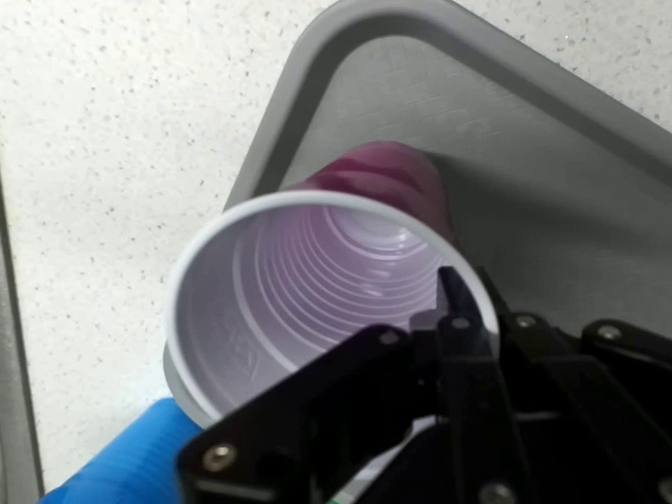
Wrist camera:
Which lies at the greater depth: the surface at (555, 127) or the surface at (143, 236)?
The surface at (143, 236).
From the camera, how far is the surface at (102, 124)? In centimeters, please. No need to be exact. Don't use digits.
Thirty centimetres.
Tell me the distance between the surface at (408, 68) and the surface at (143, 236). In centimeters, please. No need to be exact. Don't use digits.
Nineteen centimetres.
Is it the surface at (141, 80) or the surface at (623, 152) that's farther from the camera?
The surface at (141, 80).
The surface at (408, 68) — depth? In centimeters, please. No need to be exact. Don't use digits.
Twenty-five centimetres.
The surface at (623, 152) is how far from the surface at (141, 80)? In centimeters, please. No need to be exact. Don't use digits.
Twenty-five centimetres.
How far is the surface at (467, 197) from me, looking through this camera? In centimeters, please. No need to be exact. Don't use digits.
Twenty-seven centimetres.
